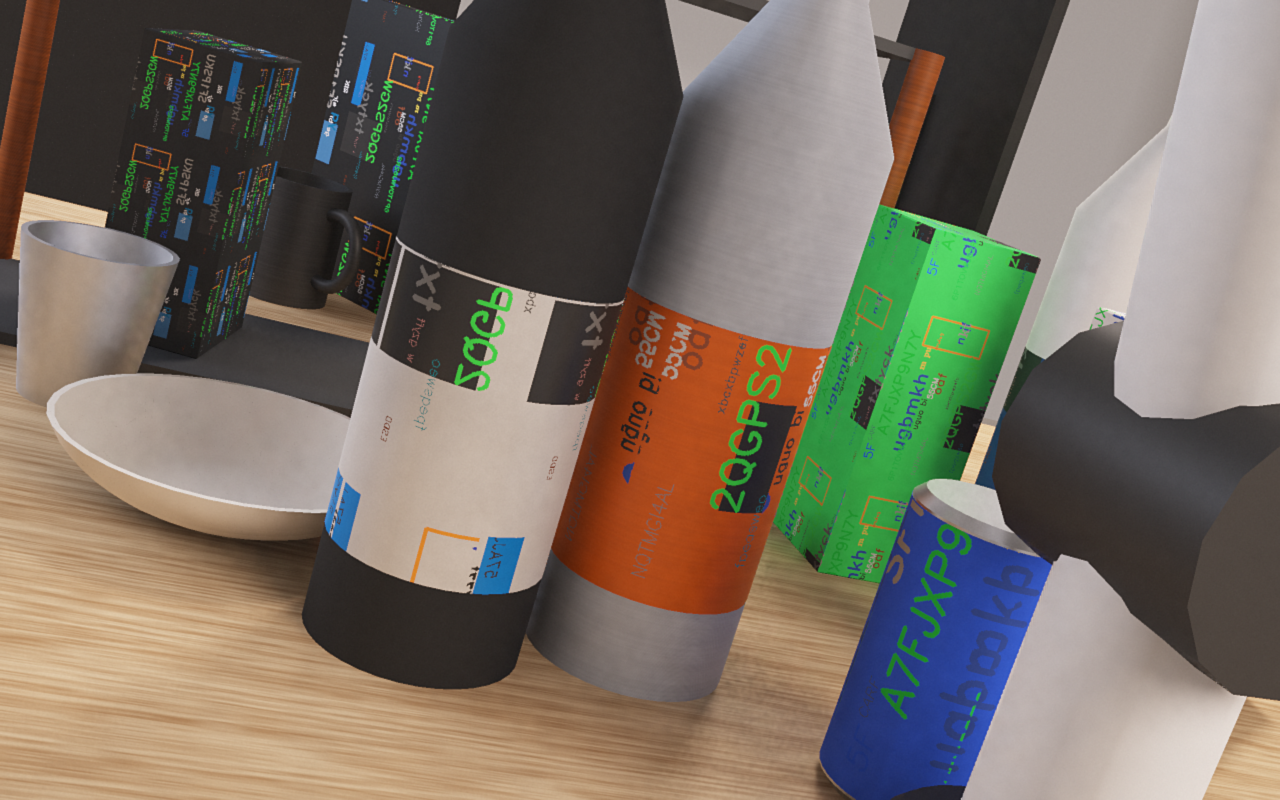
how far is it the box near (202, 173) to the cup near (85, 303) About 14.1 centimeters.
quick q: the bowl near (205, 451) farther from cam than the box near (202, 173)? No.
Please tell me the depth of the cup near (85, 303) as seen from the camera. About 65.6 centimeters.
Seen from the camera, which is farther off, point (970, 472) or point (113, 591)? Point (970, 472).
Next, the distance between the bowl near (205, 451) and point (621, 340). About 23.8 centimeters.
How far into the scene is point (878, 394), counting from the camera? About 75.0 centimeters.
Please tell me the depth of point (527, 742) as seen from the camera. About 49.7 centimeters.
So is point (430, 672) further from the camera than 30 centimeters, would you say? Yes.
